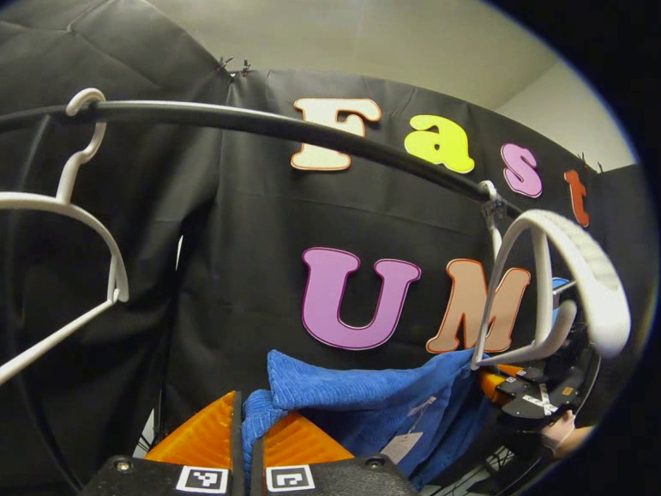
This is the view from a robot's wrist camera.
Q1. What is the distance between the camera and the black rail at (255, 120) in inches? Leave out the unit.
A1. 5.5

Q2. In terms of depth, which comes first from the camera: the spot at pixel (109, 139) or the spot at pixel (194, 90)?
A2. spot at pixel (109, 139)

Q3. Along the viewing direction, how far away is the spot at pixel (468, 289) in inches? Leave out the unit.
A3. 27.1

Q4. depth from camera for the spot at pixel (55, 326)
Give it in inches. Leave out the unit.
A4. 10.4

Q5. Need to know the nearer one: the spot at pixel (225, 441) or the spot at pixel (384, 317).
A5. spot at pixel (225, 441)

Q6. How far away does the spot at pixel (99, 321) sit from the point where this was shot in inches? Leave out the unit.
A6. 14.5

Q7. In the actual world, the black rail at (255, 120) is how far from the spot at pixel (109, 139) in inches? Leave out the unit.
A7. 17.9

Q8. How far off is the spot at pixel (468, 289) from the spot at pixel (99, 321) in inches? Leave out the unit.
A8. 34.8

